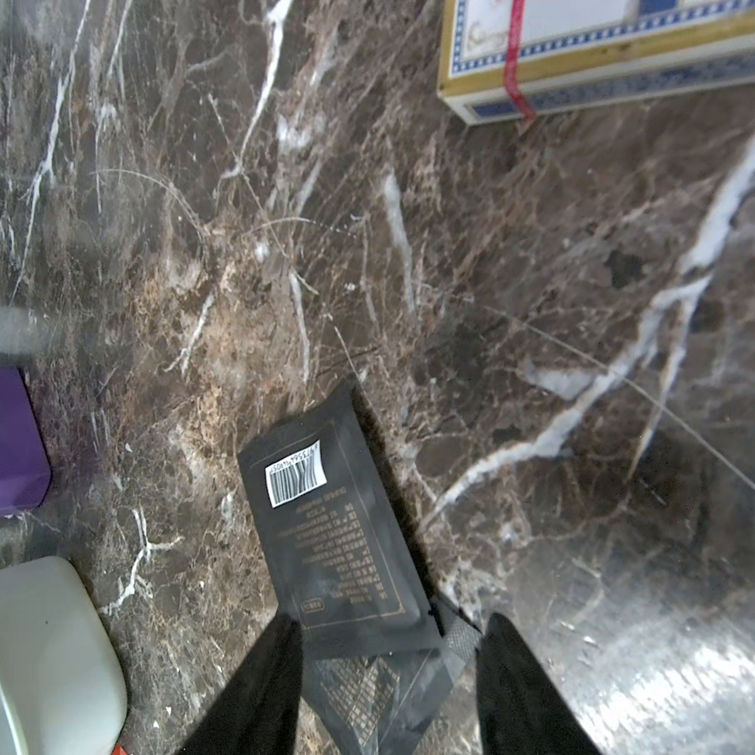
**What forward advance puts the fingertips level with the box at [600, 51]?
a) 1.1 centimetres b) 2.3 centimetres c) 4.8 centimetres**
c

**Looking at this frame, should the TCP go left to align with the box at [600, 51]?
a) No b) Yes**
a

